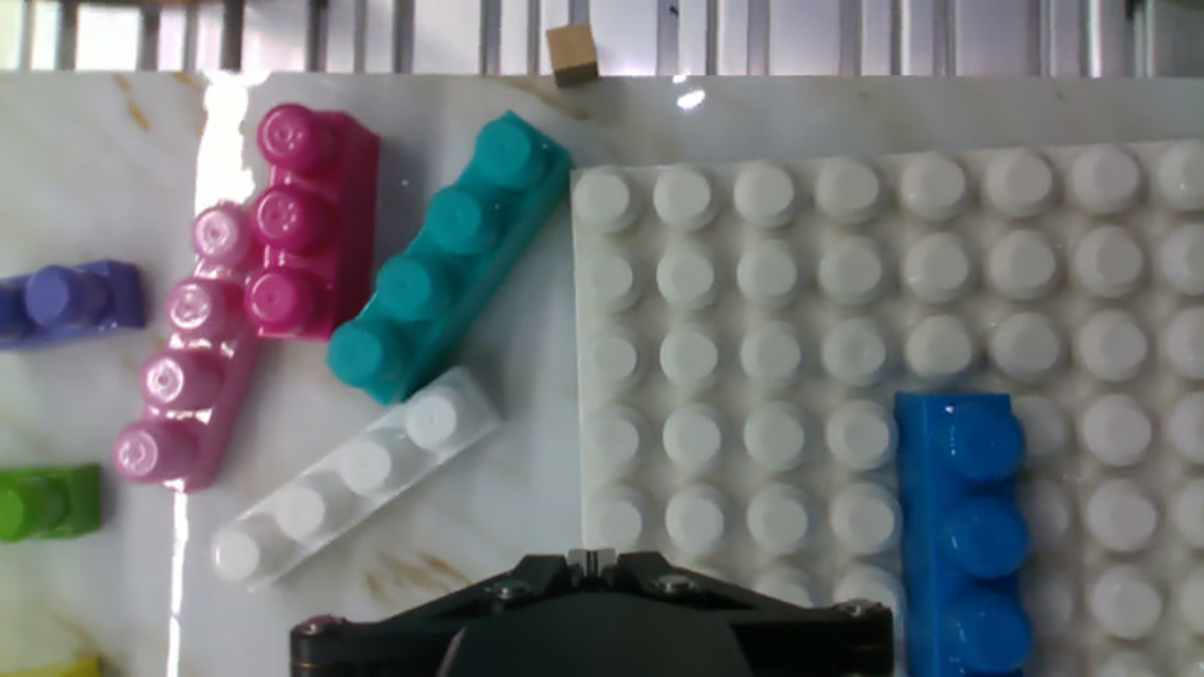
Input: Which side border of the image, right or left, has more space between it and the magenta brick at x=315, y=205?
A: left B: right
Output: B
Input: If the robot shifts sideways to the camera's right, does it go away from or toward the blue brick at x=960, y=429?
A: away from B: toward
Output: B
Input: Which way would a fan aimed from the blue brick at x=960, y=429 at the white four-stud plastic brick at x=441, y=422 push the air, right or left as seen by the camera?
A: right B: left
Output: B
